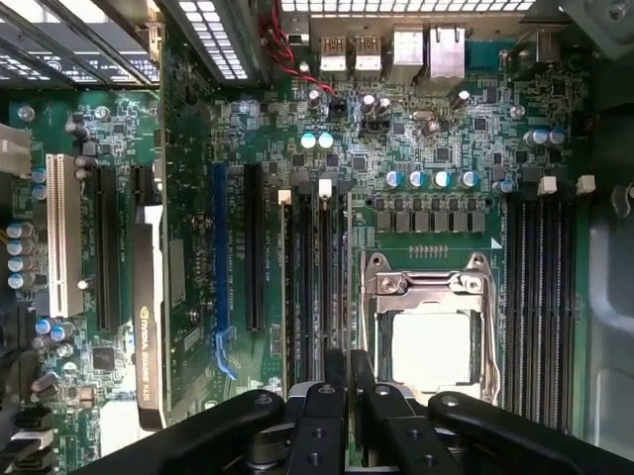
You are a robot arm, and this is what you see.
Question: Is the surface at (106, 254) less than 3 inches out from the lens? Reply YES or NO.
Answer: NO

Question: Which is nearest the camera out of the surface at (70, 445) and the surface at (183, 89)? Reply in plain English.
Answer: Of the surface at (70, 445) and the surface at (183, 89), the shallower in depth is the surface at (183, 89).

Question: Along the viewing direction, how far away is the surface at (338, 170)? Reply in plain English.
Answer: The depth at the surface at (338, 170) is 8 inches.

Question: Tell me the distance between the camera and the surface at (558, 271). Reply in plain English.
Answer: Measured from the camera, the surface at (558, 271) is 8 inches away.

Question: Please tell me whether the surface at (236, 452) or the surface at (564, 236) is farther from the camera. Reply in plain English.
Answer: Comparing how far the surface at (236, 452) and the surface at (564, 236) are from the camera, the farther is the surface at (564, 236).

